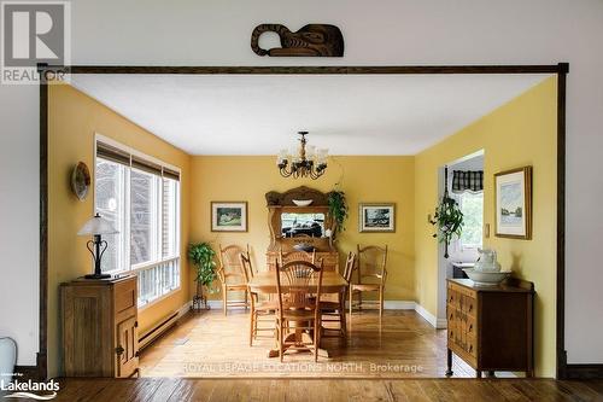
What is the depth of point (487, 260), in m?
3.514
